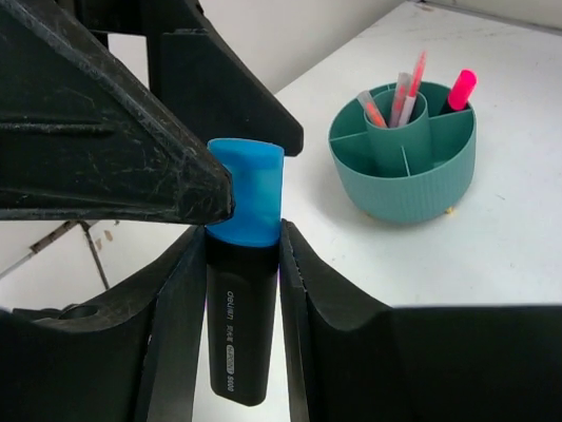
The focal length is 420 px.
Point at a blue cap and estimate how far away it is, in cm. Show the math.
Pixel: (253, 162)
Edges: (241, 245), (246, 140)
Size in the image = sqrt((246 - 241)**2 + (245 - 140)**2) = 105 px
True size ~ 3.3 cm
Distance from the camera = focal length * true size / size in the image = 420 * 3.3 / 105 = 13.2 cm
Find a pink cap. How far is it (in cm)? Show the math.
Pixel: (466, 80)
Edges: (452, 109), (471, 70)
Size in the image = sqrt((471 - 452)**2 + (109 - 70)**2) = 43 px
True size ~ 4.1 cm
Distance from the camera = focal length * true size / size in the image = 420 * 4.1 / 43 = 40.0 cm
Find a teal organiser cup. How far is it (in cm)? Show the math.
Pixel: (415, 180)
Edges: (338, 172), (474, 139)
Size in the image = sqrt((474 - 338)**2 + (172 - 139)**2) = 140 px
True size ~ 13.4 cm
Distance from the camera = focal length * true size / size in the image = 420 * 13.4 / 140 = 40.2 cm
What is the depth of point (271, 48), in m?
0.716
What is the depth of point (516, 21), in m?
0.643
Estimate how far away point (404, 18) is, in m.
0.735
